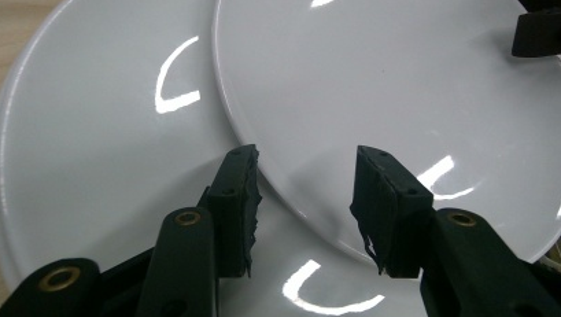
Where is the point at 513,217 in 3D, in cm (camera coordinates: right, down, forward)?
(11.6, 2.9, 14.6)

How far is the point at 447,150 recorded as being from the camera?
0.154m

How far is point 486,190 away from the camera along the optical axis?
0.494 ft

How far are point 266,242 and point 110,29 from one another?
0.332 feet

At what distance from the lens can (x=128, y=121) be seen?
94 millimetres

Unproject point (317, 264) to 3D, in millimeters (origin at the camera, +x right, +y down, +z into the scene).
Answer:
(12, 35, 98)

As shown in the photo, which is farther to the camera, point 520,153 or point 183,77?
point 520,153

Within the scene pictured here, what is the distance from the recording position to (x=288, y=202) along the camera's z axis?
10.1 centimetres

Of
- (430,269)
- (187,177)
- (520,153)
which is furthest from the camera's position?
(520,153)

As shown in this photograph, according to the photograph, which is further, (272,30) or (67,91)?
(272,30)

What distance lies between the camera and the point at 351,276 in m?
0.099

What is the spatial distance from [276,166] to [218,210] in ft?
0.126

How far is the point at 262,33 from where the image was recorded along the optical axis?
12.4 cm

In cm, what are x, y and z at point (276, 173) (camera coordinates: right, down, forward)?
(-0.1, 0.5, 10.3)

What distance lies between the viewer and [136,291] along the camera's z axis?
61 mm

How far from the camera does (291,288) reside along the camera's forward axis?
0.302 ft

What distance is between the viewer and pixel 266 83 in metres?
0.118

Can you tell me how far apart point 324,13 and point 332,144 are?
0.073 meters

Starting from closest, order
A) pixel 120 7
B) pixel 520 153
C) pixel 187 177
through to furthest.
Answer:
pixel 187 177, pixel 120 7, pixel 520 153

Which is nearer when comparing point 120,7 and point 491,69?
point 120,7

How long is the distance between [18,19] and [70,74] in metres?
0.036

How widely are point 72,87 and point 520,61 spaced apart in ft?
0.789
